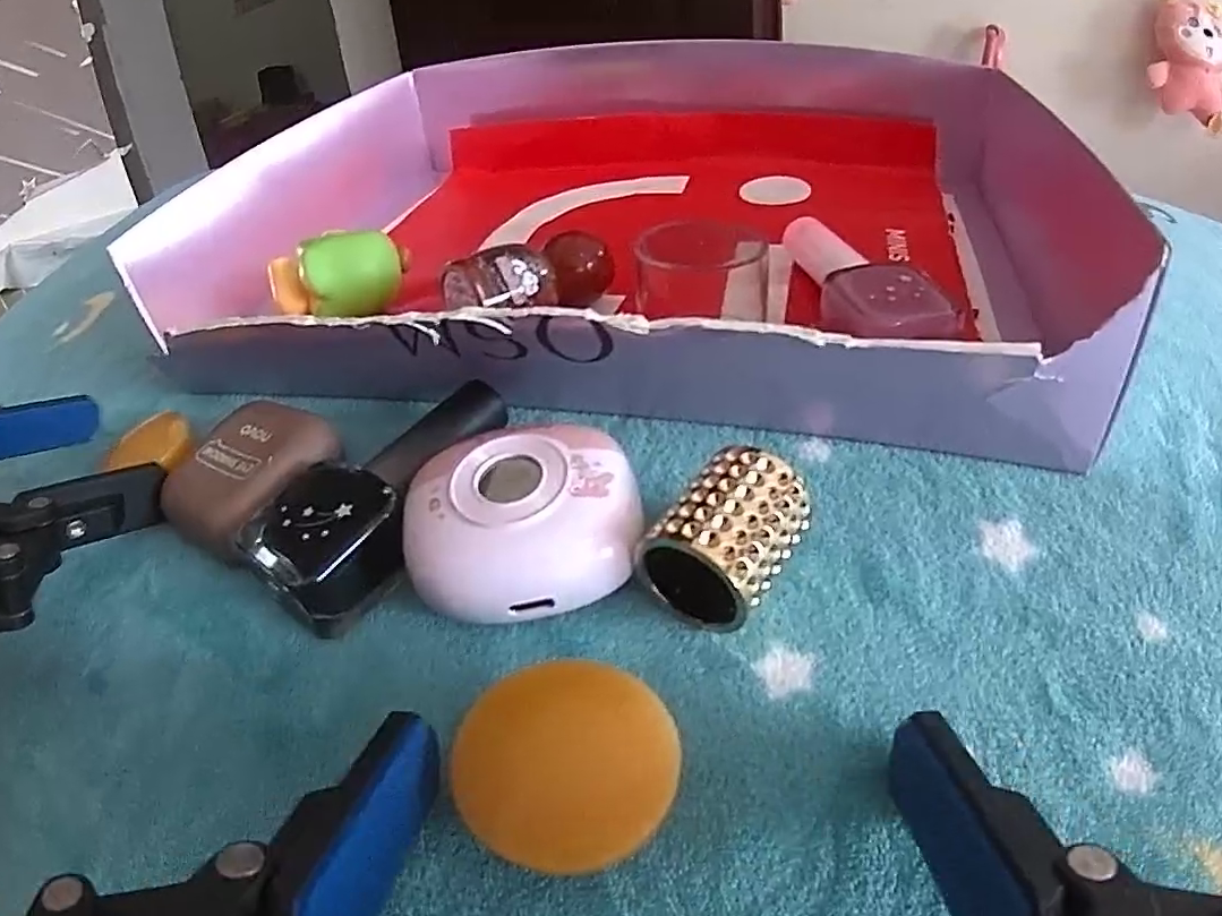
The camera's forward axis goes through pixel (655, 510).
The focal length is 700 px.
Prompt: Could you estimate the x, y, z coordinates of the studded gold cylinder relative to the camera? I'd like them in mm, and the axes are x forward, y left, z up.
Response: (125, -13, 0)

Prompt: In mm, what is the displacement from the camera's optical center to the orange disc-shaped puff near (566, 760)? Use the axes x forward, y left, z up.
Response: (103, 14, -34)

